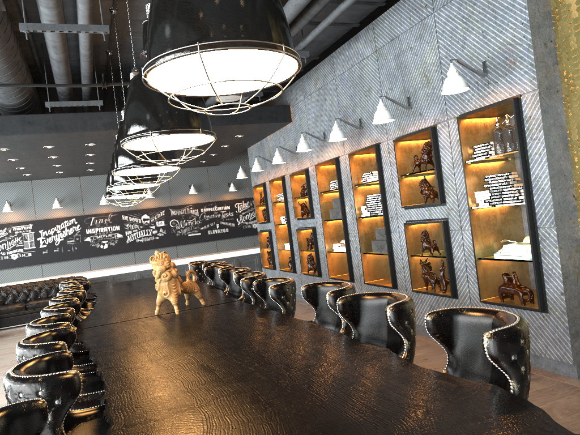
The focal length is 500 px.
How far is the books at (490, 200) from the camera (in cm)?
474.6
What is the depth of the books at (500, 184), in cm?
465.7
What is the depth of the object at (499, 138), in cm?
454.6
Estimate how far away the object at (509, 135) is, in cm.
443.8
